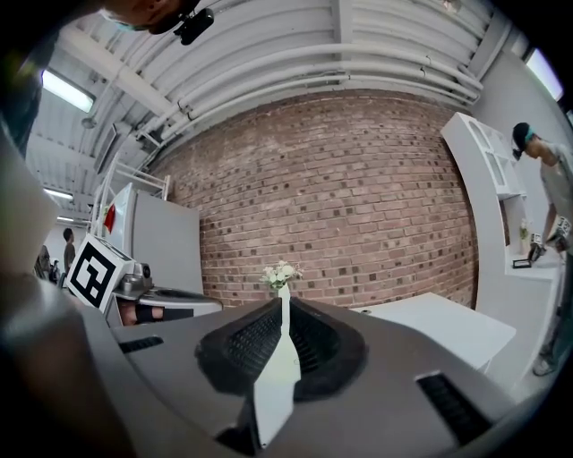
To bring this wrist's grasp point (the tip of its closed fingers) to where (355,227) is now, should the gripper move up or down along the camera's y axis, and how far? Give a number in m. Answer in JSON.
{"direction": "up", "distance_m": 0.074}

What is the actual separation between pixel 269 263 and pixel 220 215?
20.55 inches

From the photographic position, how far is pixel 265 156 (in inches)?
36.51

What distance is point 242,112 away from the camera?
3.471 feet

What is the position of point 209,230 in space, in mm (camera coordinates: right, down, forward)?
(-601, -7, 965)

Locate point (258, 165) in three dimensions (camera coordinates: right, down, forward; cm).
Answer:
(-20.9, -48.2, 92.9)

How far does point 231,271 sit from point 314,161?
94.7 centimetres

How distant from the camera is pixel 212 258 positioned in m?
0.93

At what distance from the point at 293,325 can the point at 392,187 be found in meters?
0.98

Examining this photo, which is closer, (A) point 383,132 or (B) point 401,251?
(B) point 401,251

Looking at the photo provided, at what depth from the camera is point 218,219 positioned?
956mm

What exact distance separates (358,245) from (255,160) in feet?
3.03

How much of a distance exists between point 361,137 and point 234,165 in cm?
98.7

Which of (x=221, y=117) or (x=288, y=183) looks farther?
(x=221, y=117)

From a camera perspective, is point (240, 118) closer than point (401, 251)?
No

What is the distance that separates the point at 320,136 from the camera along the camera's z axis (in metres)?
0.85

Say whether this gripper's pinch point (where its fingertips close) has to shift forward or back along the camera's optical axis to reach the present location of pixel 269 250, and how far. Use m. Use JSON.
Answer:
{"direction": "forward", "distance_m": 0.737}

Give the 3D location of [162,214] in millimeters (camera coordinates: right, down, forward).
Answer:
(-712, -98, 612)

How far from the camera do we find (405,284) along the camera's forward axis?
0.64 m

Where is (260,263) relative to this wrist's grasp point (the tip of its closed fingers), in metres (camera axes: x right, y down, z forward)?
(-0.158, 0.154, 0.740)

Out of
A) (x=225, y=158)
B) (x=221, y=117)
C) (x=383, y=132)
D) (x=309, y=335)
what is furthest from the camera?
(x=221, y=117)

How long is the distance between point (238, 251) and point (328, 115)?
4.086ft

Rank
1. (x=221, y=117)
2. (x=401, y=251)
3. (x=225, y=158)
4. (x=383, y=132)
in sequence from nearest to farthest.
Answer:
(x=401, y=251) < (x=383, y=132) < (x=225, y=158) < (x=221, y=117)

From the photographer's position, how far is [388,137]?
29.18 inches

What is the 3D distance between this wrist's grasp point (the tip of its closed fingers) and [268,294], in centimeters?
79.8

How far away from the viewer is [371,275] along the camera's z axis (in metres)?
0.69

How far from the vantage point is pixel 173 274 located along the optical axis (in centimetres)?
64.2
